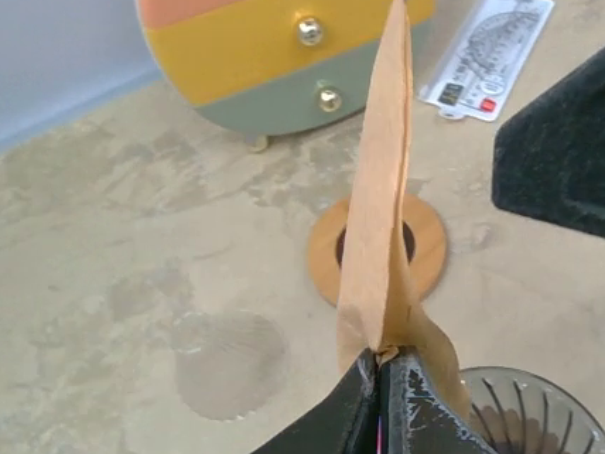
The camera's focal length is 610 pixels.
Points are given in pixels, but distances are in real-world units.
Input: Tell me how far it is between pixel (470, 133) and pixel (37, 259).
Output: Estimated: 41.9 centimetres.
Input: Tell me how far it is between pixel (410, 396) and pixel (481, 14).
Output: Estimated: 61.4 centimetres.
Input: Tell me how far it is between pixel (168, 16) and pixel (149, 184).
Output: Estimated: 20.8 centimetres.
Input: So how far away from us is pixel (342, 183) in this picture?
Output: Its depth is about 57.4 centimetres.
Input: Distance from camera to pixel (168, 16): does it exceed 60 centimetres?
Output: no
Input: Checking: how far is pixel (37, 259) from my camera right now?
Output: 61.7 centimetres from the camera.
